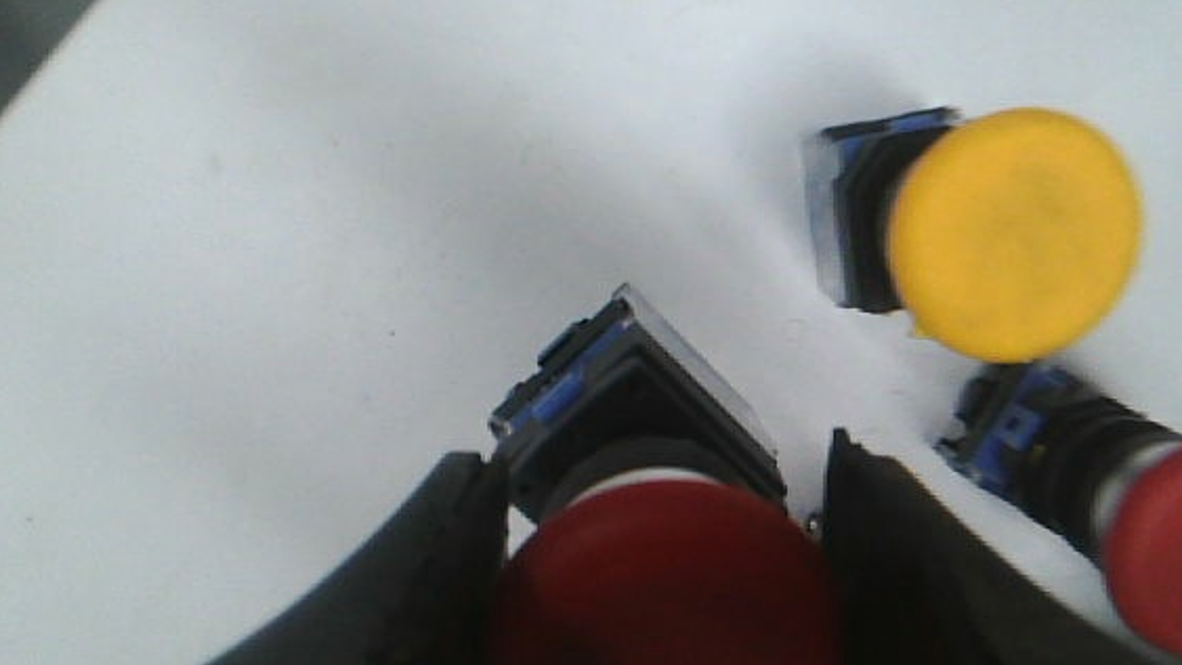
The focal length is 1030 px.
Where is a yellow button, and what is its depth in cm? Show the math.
Position in the image: (1010, 244)
Endpoints: (894, 275), (1137, 194)
Size in the image = √((1137 − 894)² + (275 − 194)²) = 256 px
Physical size ≈ 3.7 cm
Depth = focal length × physical size ÷ size in the image = 1030 × 3.7 ÷ 256 = 14.9 cm
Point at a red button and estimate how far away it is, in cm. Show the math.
Position in the image: (666, 647)
Endpoints: (490, 648), (838, 648)
Size in the image = 838 − 490 = 348 px
Physical size ≈ 3.7 cm
Depth = focal length × physical size ÷ size in the image = 1030 × 3.7 ÷ 348 = 11.0 cm
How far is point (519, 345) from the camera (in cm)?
22.4
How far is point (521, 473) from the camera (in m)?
0.17
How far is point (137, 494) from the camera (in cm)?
22.0
